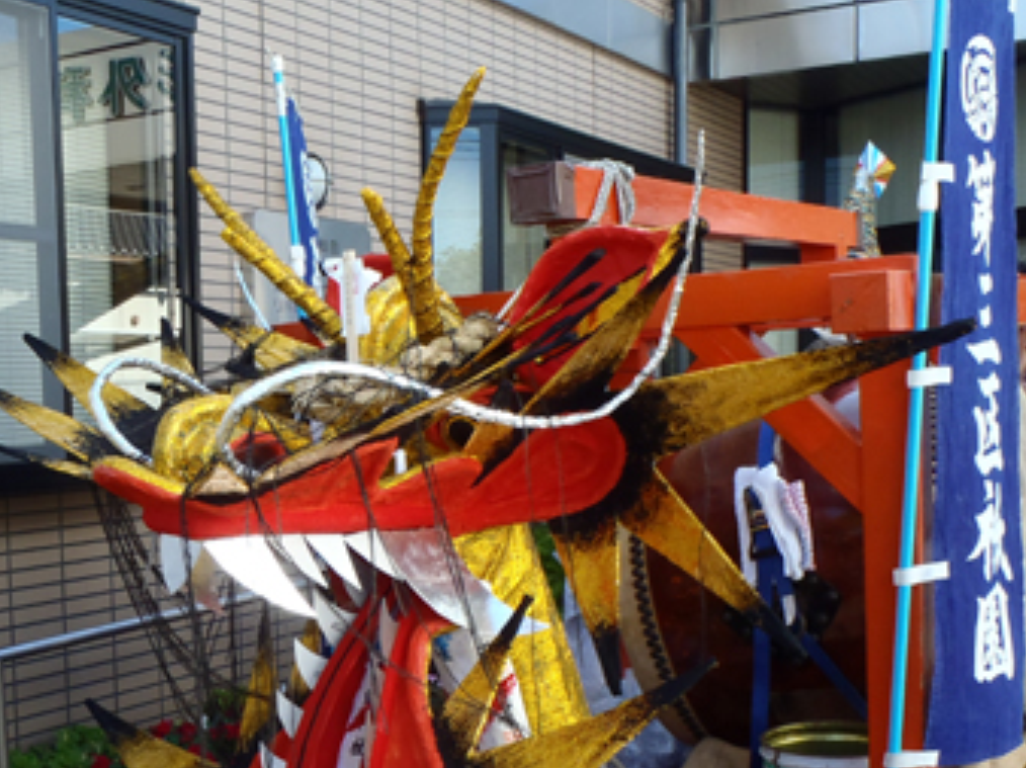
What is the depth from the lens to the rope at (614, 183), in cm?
315.6
